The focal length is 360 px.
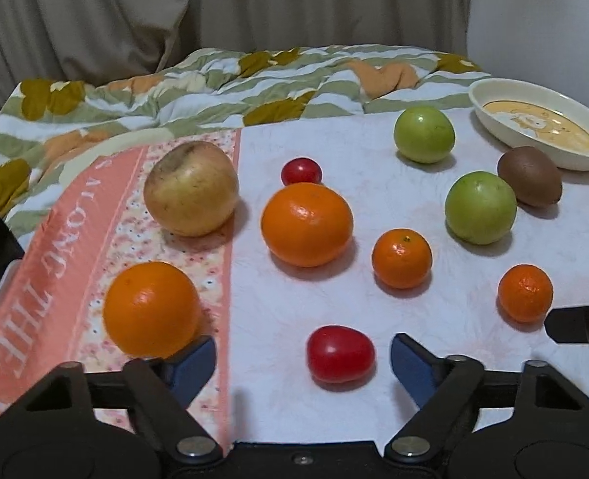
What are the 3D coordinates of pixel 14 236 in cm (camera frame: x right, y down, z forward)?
(-64.2, -1.6, 65.6)

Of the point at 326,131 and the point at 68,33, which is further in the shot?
the point at 68,33

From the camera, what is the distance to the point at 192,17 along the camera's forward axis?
1.204 metres

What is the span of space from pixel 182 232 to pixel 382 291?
0.474 ft

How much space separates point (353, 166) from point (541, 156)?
0.173m

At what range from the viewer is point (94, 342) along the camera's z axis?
0.213m

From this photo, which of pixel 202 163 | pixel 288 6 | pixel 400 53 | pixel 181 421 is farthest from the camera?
pixel 288 6

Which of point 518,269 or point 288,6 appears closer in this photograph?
point 518,269

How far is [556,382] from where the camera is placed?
73 millimetres

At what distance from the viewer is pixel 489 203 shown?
21.6 centimetres

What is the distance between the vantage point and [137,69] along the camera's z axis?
1.250 m

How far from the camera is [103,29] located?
1.082 meters

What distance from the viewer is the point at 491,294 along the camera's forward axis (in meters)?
0.210

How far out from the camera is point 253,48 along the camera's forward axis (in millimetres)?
1385

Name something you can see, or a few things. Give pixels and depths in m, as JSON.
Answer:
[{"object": "mandarin", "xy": [401, 258], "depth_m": 0.207}, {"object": "striped flowered quilt", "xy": [217, 85], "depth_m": 1.055}, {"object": "red tomato", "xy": [340, 353], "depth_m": 0.171}, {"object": "yellowish apple", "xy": [191, 189], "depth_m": 0.236}, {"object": "large orange", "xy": [151, 309], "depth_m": 0.180}, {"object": "white flowered cloth", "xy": [573, 241], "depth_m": 0.232}]

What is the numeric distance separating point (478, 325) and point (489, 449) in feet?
0.528

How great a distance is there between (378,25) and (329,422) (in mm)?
1588

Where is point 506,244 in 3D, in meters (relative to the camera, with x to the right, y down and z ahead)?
(0.157, 0.002, 0.238)
